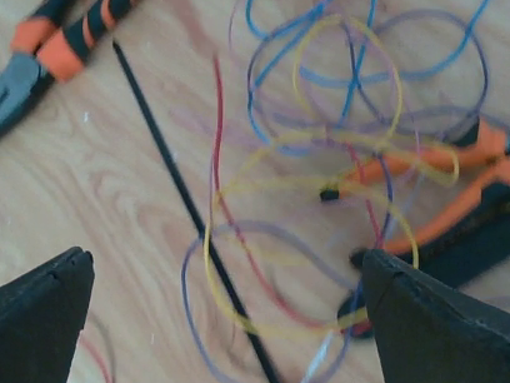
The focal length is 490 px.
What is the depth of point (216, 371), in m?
0.25
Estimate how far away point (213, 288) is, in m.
0.26
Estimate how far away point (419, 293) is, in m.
0.11
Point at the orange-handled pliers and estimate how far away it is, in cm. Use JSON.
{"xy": [50, 54], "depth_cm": 29.8}
